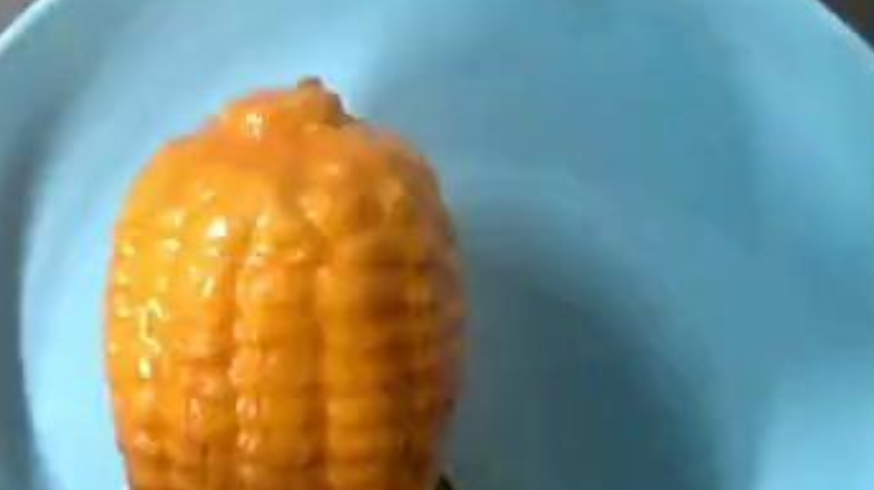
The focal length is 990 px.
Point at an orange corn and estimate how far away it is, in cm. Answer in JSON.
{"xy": [283, 333], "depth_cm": 10.7}
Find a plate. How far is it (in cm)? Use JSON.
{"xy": [750, 359], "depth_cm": 16.3}
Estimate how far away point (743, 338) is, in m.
0.162
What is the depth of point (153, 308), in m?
0.112
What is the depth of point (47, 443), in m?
0.183
